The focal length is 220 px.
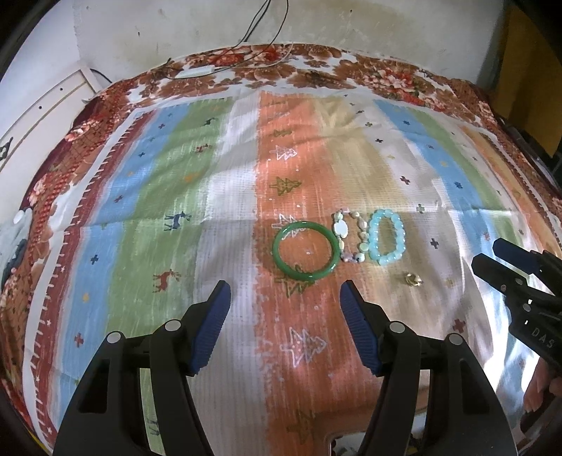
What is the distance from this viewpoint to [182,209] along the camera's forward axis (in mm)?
258

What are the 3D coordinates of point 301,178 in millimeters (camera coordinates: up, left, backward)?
(75, -24, -297)

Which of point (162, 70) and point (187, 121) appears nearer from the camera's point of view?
point (187, 121)

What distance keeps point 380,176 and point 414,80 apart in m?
0.71

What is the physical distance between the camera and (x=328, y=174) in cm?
30.3

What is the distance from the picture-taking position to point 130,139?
1.230 feet

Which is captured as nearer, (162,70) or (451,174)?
(451,174)

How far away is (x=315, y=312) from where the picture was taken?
196 millimetres

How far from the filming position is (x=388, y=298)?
202 mm

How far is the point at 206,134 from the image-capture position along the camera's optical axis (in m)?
0.36

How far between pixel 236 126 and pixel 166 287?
1.035ft

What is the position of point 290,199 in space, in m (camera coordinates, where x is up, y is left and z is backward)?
(0.041, -0.007, -0.275)

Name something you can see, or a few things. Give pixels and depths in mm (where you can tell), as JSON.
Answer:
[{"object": "striped cloth", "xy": [168, 182], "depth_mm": 288}, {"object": "white power strip", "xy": [196, 72], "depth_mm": 565}, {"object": "green bangle", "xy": [302, 276]}, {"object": "light blue bead bracelet", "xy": [386, 260]}, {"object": "small gold ring", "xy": [412, 280]}, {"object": "metal tin", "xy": [331, 440]}]

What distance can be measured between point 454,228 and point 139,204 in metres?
0.47

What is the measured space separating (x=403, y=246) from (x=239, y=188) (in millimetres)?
225

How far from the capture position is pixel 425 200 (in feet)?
0.91

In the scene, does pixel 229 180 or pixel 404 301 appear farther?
pixel 229 180

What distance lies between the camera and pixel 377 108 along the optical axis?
17.92 inches
